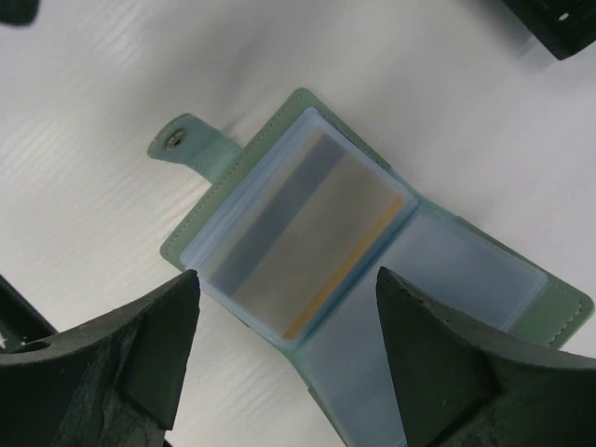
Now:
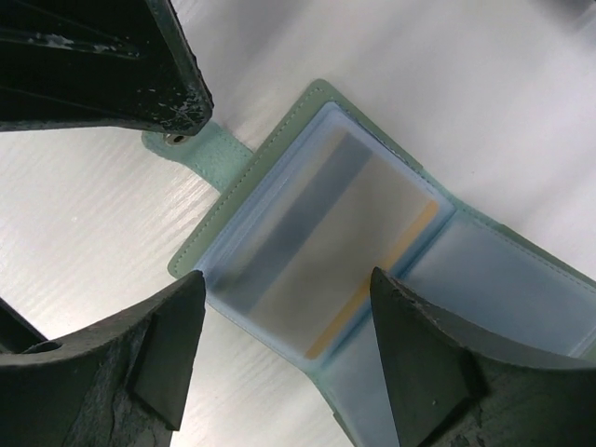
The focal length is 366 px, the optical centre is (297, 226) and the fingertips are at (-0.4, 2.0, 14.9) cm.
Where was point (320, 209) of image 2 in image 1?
[299, 201]
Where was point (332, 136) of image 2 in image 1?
[311, 136]
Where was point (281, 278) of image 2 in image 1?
[263, 263]
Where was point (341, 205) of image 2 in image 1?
[318, 198]
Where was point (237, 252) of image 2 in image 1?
[224, 239]
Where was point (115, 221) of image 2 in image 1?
[113, 207]
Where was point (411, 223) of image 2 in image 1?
[381, 215]
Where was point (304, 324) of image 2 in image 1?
[283, 306]
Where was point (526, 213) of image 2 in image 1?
[480, 208]
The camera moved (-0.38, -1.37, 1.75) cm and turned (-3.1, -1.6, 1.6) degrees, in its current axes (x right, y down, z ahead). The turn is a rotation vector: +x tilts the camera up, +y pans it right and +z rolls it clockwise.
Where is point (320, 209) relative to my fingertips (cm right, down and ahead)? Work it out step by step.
Match in image 1: (299, 201)
Lens distortion: small
Without the rotation = (299, 201) rotated by (3.1, 1.6, -1.6) degrees = (308, 181)
Disparity in y = 181 - 209 = -28 px
Pixels from centre = 181 - 226 = -45 px
Depth = (focal length * move down - pixels from centre * move ahead) / disparity = (366 * (-1.37) - (-45) * 1.75) / (-28) = (-501.42 - (-78.75)) / (-28) = -422.67 / (-28) = 15.1 cm
Right of the camera = (x - centre x) * depth / focal length = (320 - 297) * 15.1 / 366 = 0.9 cm
Down from the camera = (y - centre y) * depth / focal length = (209 - 226) * 15.1 / 366 = -0.7 cm
From the fingertips = (right, down, depth) - fingertips = (0.9, -0.7, 15.1) - (-0.4, 2.0, 14.9) = (1.3, -2.7, 0.2) cm
Between the fingers? no
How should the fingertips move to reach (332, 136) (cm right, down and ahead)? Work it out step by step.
Match in image 1: (311, 136)
Lens distortion: small
Without the rotation = (311, 136) rotated by (3.1, 1.6, -1.6) degrees = (319, 114)
Disparity in y = 114 - 136 = -22 px
Pixels from centre = 114 - 226 = -112 px
Depth = (focal length * move down - pixels from centre * move ahead) / disparity = (366 * (-1.37) - (-112) * 1.75) / (-22) = (-501.42 - (-196)) / (-22) = -305.42 / (-22) = 13.9 cm
Right of the camera = (x - centre x) * depth / focal length = (332 - 297) * 13.9 / 366 = 1.3 cm
Down from the camera = (y - centre y) * depth / focal length = (136 - 226) * 13.9 / 366 = -3.4 cm
From the fingertips = (right, down, depth) - fingertips = (1.3, -3.4, 13.9) - (-0.4, 2.0, 14.9) = (1.7, -5.4, -1.0) cm
Between the fingers? no
